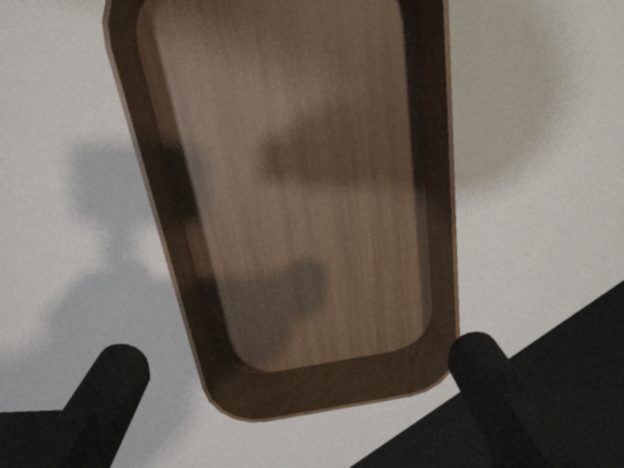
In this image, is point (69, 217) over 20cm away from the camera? Yes
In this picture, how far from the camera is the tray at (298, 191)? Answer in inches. 10.5in from the camera.
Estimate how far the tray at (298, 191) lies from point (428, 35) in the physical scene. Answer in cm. It's about 10.5cm.
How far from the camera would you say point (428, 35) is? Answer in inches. Estimated at 8.8in.
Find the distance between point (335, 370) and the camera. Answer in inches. 11.8in from the camera.
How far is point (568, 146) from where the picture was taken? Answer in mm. Somewhere near 273mm.
